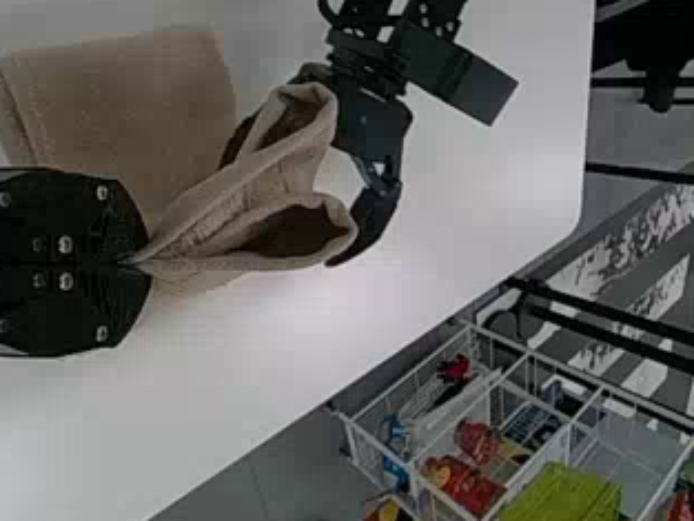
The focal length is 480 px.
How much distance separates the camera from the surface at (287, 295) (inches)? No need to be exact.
20in
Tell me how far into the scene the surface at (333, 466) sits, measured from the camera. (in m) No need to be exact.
1.92m
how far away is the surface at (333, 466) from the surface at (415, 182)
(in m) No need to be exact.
1.63m
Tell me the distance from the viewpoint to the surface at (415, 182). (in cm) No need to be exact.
58cm
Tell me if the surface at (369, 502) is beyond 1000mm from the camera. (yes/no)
Yes
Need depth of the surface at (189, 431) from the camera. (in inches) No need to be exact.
18in
